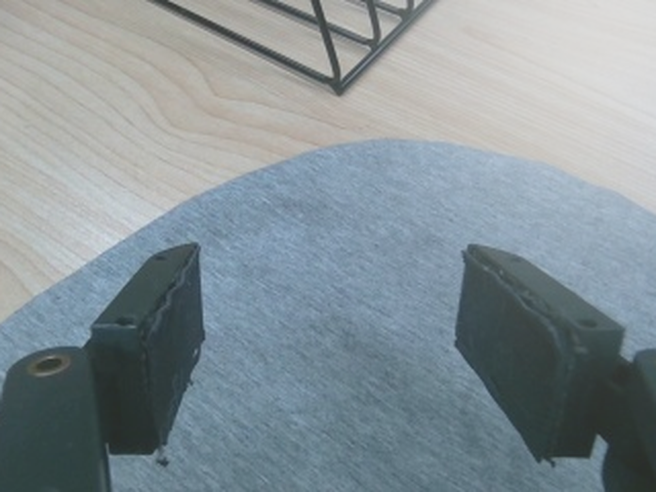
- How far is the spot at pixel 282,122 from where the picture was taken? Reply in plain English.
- Roughly 188 millimetres from the viewpoint.
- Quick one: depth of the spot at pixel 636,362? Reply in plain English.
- I'd estimate 66 millimetres.
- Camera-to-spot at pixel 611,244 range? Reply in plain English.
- Roughly 159 millimetres from the viewpoint.
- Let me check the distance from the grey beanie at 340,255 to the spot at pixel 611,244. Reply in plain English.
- About 92 millimetres.
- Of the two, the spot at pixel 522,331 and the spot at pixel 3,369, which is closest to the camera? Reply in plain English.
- Going with the spot at pixel 522,331.
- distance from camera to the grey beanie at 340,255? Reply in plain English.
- That's 154 millimetres.
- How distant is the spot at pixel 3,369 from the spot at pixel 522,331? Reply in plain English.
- I'd say 139 millimetres.
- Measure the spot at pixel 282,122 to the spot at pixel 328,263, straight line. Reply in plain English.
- The distance is about 72 millimetres.
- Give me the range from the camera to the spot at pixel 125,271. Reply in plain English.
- I'd say 142 millimetres.
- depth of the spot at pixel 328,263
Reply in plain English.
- Around 152 millimetres.
